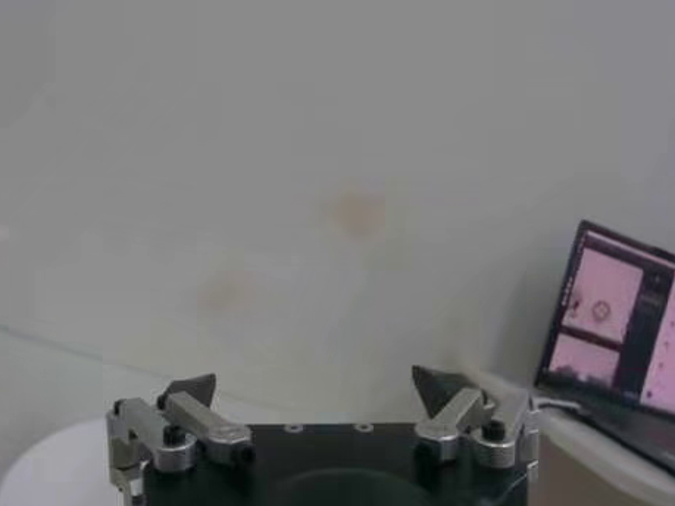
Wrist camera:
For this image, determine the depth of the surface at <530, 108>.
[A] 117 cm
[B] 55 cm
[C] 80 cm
C
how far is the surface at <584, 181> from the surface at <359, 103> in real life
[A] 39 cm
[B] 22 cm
A
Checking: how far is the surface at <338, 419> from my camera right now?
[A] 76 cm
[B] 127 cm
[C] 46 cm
A
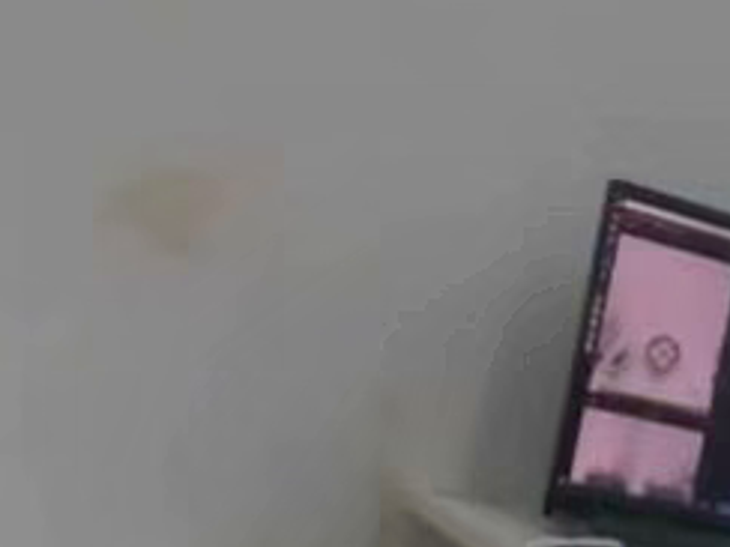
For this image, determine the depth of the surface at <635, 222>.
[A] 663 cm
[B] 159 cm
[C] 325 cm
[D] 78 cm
D
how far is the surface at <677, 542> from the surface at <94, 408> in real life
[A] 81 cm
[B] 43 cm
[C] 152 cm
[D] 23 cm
B
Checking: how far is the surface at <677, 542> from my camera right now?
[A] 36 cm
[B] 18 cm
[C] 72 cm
C
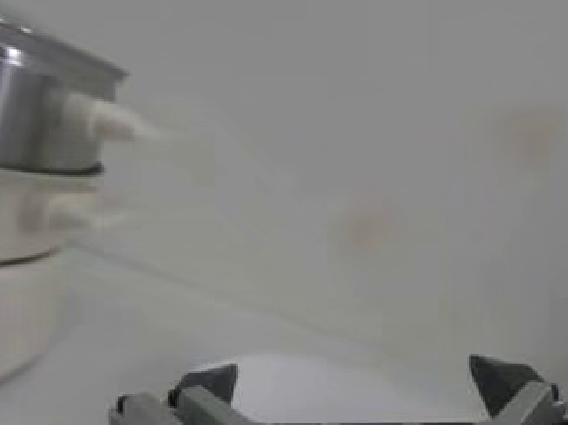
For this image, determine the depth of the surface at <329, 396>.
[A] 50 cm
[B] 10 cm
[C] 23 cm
A
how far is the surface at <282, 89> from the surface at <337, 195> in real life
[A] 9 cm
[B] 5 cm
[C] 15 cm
C
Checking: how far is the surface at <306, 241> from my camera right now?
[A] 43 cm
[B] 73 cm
B
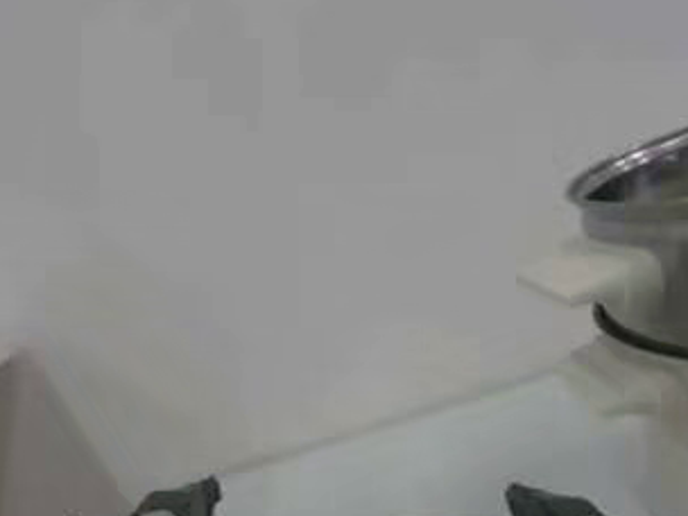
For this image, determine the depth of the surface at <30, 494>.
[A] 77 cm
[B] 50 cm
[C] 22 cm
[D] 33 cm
A
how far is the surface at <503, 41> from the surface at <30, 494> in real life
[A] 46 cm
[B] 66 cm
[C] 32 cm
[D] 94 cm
B
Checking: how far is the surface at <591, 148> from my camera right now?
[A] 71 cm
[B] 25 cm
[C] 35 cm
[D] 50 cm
A
